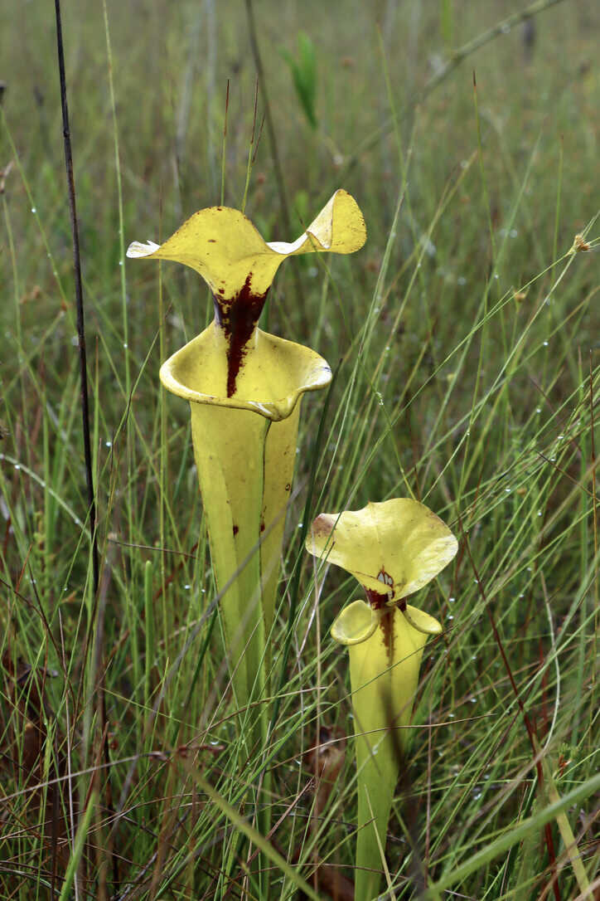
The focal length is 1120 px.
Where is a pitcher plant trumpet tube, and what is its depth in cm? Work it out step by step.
Location: (245, 410)
Edge pixels: (242, 705), (249, 222)
Size in pixels = √((249 - 242)² + (705 - 222)²) = 483 px
Actual size ≈ 38.0 cm
Depth = focal length × actual size / size in pixels = 1120 × 38.0 / 483 = 88.1 cm
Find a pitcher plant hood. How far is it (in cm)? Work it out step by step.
Location: (249, 263)
Edge pixels: (128, 255), (360, 215)
Size in pixels = √((360 - 128)² + (255 - 215)²) = 235 px
Actual size ≈ 17.5 cm
Depth = focal length × actual size / size in pixels = 1120 × 17.5 / 235 = 83.4 cm
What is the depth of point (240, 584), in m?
0.909
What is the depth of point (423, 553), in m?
0.892
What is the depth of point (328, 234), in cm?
81.2
